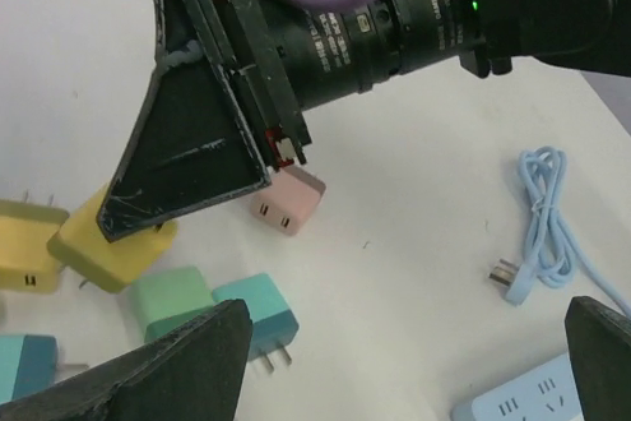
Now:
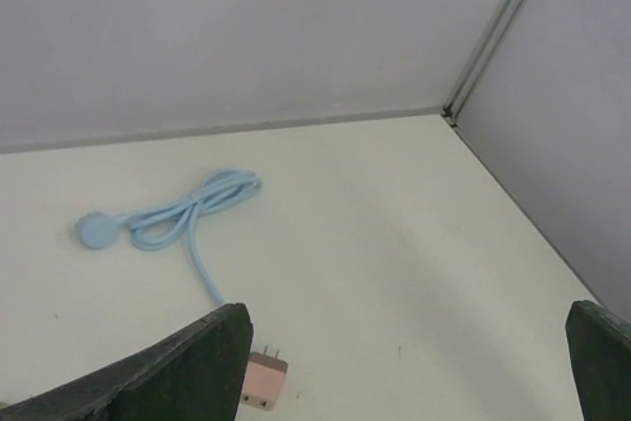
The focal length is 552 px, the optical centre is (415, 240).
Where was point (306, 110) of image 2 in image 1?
out of view
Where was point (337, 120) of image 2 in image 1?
out of view
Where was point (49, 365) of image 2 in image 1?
[60, 141]
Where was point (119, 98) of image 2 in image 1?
out of view
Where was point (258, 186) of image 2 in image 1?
hidden
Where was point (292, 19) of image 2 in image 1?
out of view
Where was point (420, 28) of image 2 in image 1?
out of view
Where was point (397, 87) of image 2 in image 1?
out of view
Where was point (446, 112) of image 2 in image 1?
hidden
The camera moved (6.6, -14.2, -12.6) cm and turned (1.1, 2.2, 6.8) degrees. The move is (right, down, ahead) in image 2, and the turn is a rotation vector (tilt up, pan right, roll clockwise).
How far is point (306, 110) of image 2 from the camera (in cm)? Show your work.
In image 1: out of view, so can't triangulate
Estimated depth ≈ 87.4 cm
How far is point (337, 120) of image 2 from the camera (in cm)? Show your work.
In image 1: out of view, so can't triangulate
Estimated depth ≈ 92.0 cm
